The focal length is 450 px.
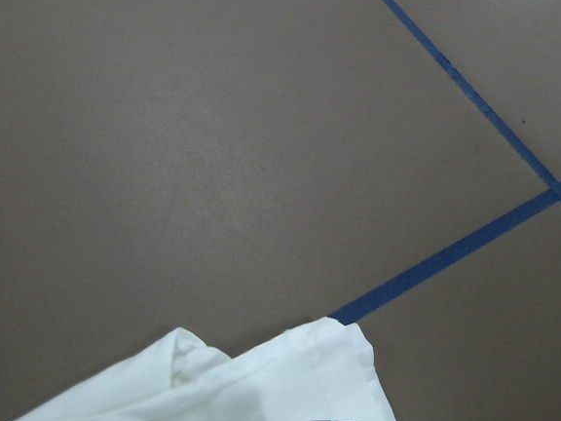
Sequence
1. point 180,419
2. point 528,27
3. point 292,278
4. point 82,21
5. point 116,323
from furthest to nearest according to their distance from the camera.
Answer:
point 528,27, point 82,21, point 292,278, point 116,323, point 180,419

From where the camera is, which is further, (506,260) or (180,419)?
(506,260)

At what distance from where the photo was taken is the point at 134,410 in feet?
0.633

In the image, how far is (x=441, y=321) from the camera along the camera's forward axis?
24.3 cm

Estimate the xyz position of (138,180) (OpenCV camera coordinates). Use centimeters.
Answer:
(-8.0, -1.7, 25.6)

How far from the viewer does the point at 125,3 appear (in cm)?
32.4

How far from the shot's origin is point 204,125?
28.2cm

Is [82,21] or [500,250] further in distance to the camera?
[82,21]

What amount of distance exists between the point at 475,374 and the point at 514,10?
33.6 centimetres

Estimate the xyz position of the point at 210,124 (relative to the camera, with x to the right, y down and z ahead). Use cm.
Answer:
(-4.4, -5.4, 28.4)

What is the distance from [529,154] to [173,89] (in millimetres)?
250

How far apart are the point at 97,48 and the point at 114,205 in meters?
0.121

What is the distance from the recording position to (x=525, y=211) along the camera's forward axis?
289mm

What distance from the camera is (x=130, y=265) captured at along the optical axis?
232 mm

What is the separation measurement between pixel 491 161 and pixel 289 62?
157 millimetres

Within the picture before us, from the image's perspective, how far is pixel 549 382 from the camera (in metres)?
0.235

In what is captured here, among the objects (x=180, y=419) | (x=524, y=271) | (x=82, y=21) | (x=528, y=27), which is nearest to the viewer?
(x=180, y=419)

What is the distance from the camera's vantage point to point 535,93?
34.9 centimetres

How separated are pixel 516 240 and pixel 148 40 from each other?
275mm

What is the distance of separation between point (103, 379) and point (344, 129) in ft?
0.661

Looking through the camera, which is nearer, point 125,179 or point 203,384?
point 203,384

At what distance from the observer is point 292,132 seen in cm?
29.1

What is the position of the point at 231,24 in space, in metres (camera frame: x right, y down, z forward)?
(-0.036, -0.137, 0.331)
